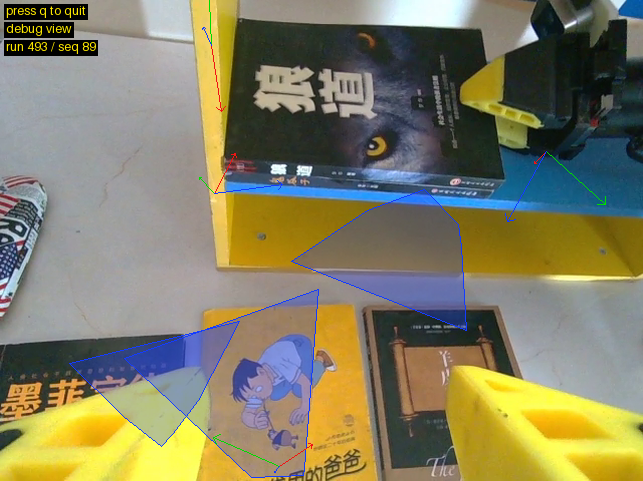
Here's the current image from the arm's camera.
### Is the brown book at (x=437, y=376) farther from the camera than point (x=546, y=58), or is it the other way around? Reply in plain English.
Comparing point (x=546, y=58) and the brown book at (x=437, y=376), the more distant object is the brown book at (x=437, y=376).

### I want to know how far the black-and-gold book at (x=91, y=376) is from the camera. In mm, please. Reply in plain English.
The range from the camera to the black-and-gold book at (x=91, y=376) is 315 millimetres.

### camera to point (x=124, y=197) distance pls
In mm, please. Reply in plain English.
Relative to the camera, point (x=124, y=197) sits at a depth of 428 millimetres.

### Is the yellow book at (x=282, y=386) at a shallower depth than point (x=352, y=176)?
no

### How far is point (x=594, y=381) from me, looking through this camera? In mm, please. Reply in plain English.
Point (x=594, y=381) lies at roughly 405 millimetres from the camera.

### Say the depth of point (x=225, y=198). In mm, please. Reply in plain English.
Point (x=225, y=198) appears at a camera distance of 304 millimetres.

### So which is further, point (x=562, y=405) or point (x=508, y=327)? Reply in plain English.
Given point (x=562, y=405) and point (x=508, y=327), the farther one from the lens is point (x=508, y=327).

